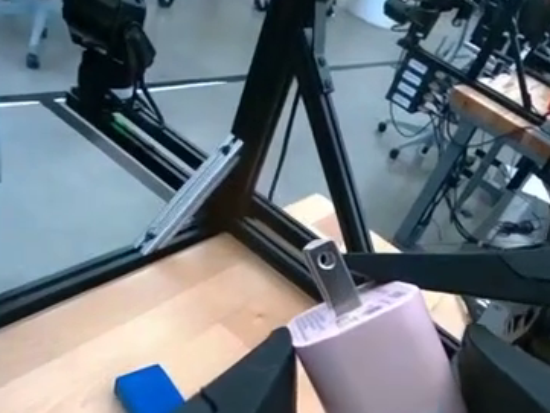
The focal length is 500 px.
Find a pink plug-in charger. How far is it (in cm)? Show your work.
Position in the image: (364, 337)
Endpoints: (325, 409), (444, 354)
Span in the image = sqrt((444 - 325)^2 + (409 - 354)^2) = 131 px
True span: about 2.6 cm
Distance from the camera = focal length * true span / span in the image = 500 * 2.6 / 131 = 9.9 cm
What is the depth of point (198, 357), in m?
0.420
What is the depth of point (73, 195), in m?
1.754
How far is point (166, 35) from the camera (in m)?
3.228
